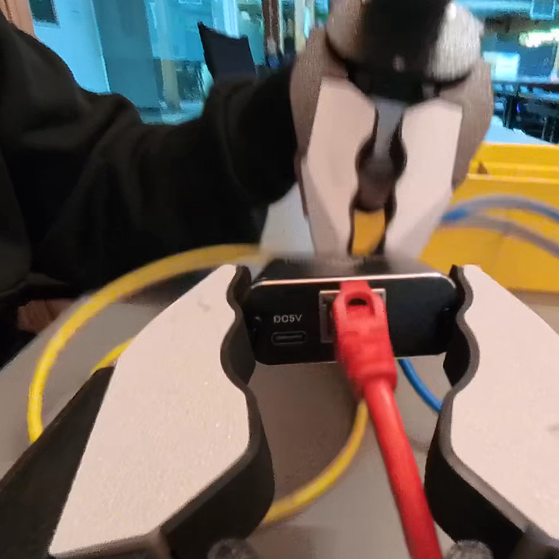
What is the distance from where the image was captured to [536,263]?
0.375m

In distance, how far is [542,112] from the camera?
341.7cm

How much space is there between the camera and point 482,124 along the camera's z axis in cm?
19.9

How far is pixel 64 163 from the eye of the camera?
0.393m

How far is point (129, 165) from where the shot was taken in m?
0.390

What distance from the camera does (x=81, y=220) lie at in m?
0.404

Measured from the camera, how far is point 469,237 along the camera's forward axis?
1.250 ft
